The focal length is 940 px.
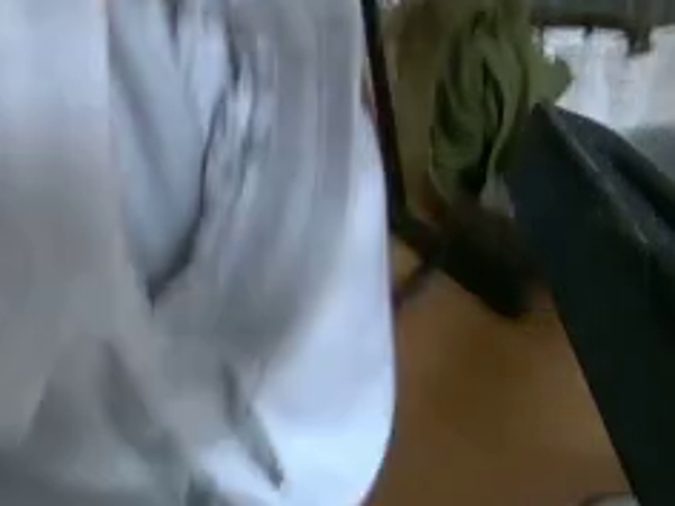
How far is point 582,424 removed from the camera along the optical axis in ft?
3.910

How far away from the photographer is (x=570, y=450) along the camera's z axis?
46.53 inches

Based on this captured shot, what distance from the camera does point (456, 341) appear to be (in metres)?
1.257

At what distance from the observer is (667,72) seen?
36.88 inches

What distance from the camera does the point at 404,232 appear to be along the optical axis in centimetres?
131.3
